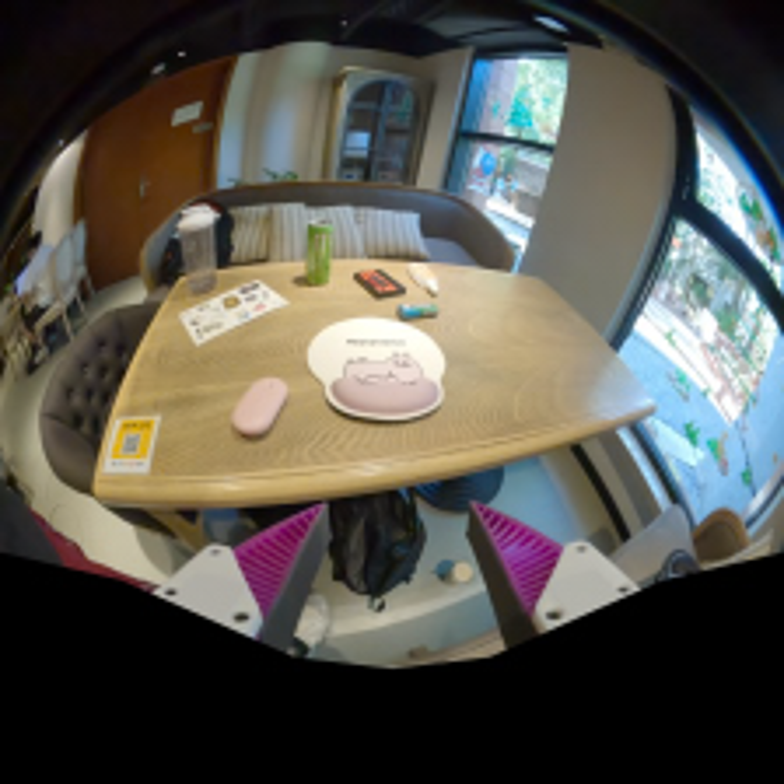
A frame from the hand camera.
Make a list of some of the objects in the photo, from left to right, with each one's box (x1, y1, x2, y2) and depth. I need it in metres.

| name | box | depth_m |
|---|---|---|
| black backpack | [161, 200, 234, 287] | 1.182 |
| clear plastic cup | [178, 206, 217, 294] | 0.476 |
| sticker sheet | [178, 280, 287, 346] | 0.524 |
| striped pillow | [228, 206, 270, 262] | 1.229 |
| pink computer mouse | [231, 378, 287, 438] | 0.374 |
| striped pillow | [270, 203, 308, 262] | 1.242 |
| green can | [304, 220, 332, 287] | 0.569 |
| mouse pad | [308, 318, 444, 420] | 0.485 |
| striped pillow | [308, 206, 368, 259] | 1.311 |
| black backpack | [329, 490, 427, 612] | 0.779 |
| striped pillow | [354, 206, 430, 259] | 1.374 |

